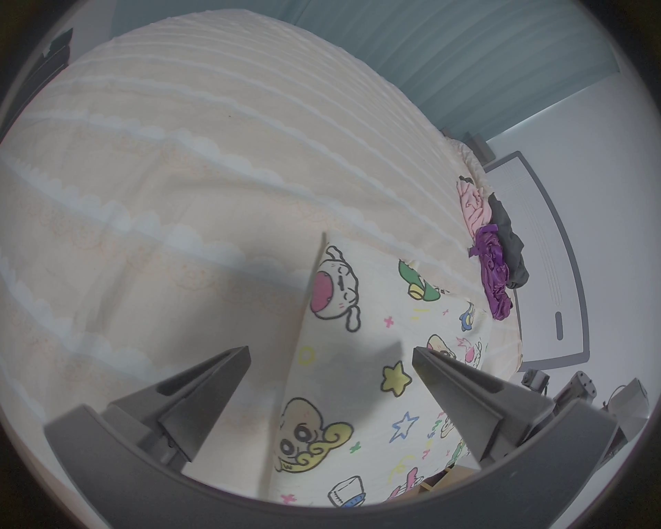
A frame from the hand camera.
nearer to lens (the surface at x=425, y=144 / the surface at x=446, y=151): The surface at x=425, y=144.
camera proximity the surface at x=206, y=181 vs the surface at x=448, y=344: The surface at x=206, y=181.
dist the surface at x=217, y=199 to the surface at x=448, y=344: 215mm.
the surface at x=471, y=288 vs the surface at x=217, y=199 farther: The surface at x=471, y=288.
the surface at x=268, y=400 depth estimate: 89mm.
Euclidean the surface at x=425, y=144–the surface at x=446, y=151: 336mm.
Distance (the surface at x=206, y=181, the surface at x=268, y=400): 151mm.
